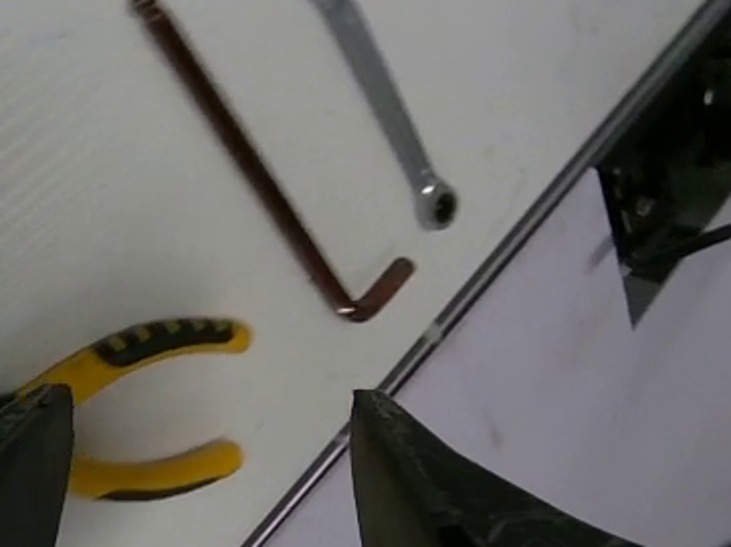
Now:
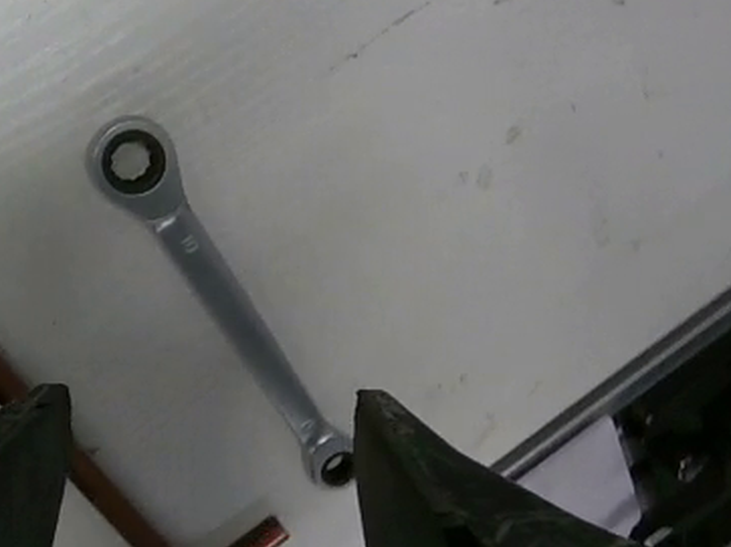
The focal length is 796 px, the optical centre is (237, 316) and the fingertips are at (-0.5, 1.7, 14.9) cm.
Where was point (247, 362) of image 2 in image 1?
[383, 125]
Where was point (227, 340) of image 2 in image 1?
[370, 106]
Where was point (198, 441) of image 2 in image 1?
[354, 191]
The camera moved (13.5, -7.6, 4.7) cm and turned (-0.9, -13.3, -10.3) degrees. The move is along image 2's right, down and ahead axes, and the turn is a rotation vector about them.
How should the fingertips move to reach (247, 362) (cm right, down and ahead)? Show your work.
In image 1: (383, 125)
Lens distortion: small
Corrected for the turn = (383, 125) rotated by (0.9, 13.3, 10.3) degrees = (623, 145)
Parallax in x = 623 - 247 = 376 px
Pixels from centre = 623 - 237 = 386 px
Depth = (focal length * move right - pixels from centre * move ahead) / parallax = (796 * 13.5 - 386 * 4.7) / 376 = (10746 - 1814.2) / 376 = 8931.8 / 376 = 23.8 cm
Right of the camera = (x - centre x) * depth / focal length = (247 - 237) * 23.8 / 796 = 0.3 cm
Down from the camera = (y - centre y) * depth / focal length = (362 - 316) * 23.8 / 796 = 1.4 cm
From the fingertips = (right, down, depth) - fingertips = (0.3, 1.4, 23.8) - (-0.5, 1.7, 14.9) = (0.8, -0.3, 8.9) cm
Is that point where the fingertips would close? no
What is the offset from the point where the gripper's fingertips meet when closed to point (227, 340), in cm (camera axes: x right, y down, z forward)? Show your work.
In image 1: (370, 106)
Lens distortion: small
Corrected for the turn = (370, 106) rotated by (0.9, 13.3, 10.3) degrees = (612, 123)
Parallax in x = 612 - 227 = 385 px
Pixels from centre = 612 - 237 = 375 px
Depth = (focal length * move right - pixels from centre * move ahead) / parallax = (796 * 13.5 - 375 * 4.7) / 385 = (10746 - 1762.5) / 385 = 8983.5 / 385 = 23.3 cm
Right of the camera = (x - centre x) * depth / focal length = (227 - 237) * 23.3 / 796 = -0.3 cm
Down from the camera = (y - centre y) * depth / focal length = (340 - 316) * 23.3 / 796 = 0.7 cm
From the fingertips = (right, down, depth) - fingertips = (-0.3, 0.7, 23.3) - (-0.5, 1.7, 14.9) = (0.2, -1.0, 8.4) cm
Is that point where the fingertips would close? no
